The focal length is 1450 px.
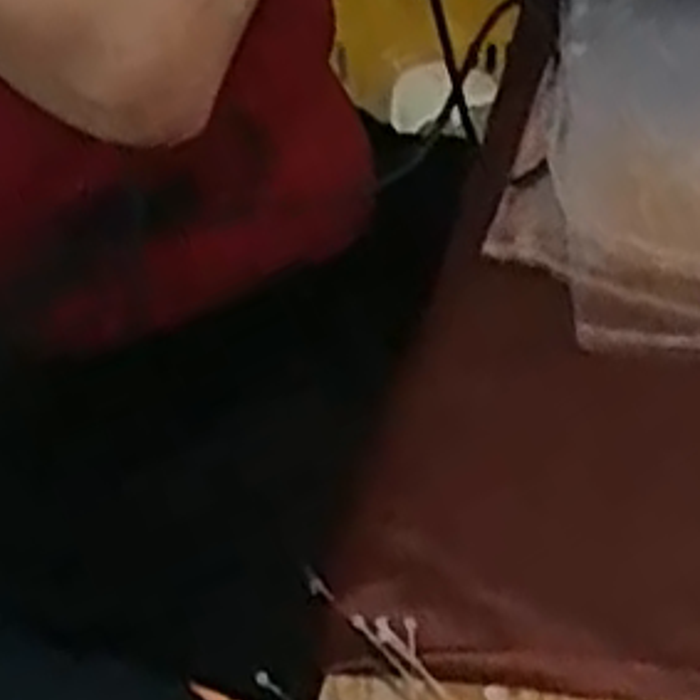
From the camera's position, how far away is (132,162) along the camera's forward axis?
0.589 metres

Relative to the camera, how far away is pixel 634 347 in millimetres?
652

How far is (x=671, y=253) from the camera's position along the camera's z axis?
0.698 m

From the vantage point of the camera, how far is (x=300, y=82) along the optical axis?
0.705 m

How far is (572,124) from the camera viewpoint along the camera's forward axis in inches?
32.26

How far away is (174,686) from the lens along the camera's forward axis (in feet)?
2.302

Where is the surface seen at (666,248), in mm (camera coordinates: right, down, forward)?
(154, -50, 700)

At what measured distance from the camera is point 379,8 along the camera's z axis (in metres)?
1.459

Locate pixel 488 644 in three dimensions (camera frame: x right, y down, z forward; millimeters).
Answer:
(49, 105, 507)

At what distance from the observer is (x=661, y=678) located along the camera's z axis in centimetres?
50.1

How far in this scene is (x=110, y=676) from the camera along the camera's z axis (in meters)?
0.708
